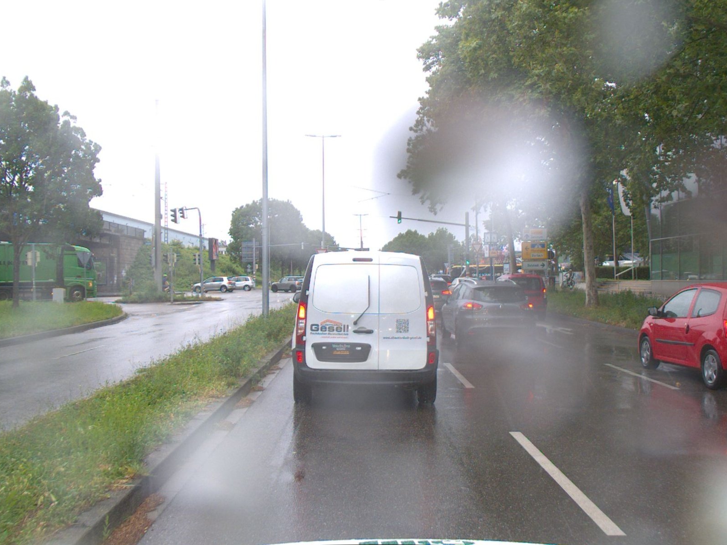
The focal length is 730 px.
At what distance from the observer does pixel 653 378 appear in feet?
36.6

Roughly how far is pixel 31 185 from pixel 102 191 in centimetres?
529

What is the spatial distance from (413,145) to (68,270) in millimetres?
24719

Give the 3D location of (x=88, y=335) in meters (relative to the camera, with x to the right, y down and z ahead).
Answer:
(-8.39, 1.83, 22.56)

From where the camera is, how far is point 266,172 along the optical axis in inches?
738

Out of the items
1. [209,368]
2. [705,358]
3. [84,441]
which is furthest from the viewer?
[705,358]

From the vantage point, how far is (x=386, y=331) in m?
8.30

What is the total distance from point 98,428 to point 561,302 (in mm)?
28591

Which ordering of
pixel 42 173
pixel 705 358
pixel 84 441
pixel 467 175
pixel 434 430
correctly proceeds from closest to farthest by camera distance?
pixel 84 441, pixel 434 430, pixel 705 358, pixel 42 173, pixel 467 175

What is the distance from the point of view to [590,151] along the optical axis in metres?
26.1

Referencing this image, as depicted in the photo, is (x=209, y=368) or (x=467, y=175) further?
(x=467, y=175)

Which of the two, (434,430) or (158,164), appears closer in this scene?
(434,430)

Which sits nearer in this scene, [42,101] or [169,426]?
[169,426]

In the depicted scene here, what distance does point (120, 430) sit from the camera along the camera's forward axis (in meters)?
5.94

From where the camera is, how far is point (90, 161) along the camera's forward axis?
29.9 m

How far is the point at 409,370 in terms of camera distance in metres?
8.28

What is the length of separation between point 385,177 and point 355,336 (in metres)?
1.76

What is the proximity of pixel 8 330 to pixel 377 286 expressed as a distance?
16.4m

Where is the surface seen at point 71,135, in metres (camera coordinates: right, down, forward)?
(-11.57, -5.18, 29.24)

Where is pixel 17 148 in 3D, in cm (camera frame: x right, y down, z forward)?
(-1294, -443, 2773)

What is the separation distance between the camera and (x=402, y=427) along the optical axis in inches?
320

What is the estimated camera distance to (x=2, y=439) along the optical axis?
615 centimetres

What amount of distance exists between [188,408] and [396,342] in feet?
7.84
